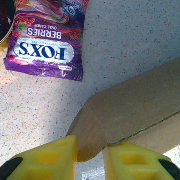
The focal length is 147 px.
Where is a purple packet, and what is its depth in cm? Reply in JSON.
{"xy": [45, 41], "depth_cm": 23.2}
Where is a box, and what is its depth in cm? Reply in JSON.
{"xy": [144, 101], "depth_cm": 8.8}
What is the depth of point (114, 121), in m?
0.081
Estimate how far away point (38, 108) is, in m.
0.261
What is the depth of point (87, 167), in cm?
26.4
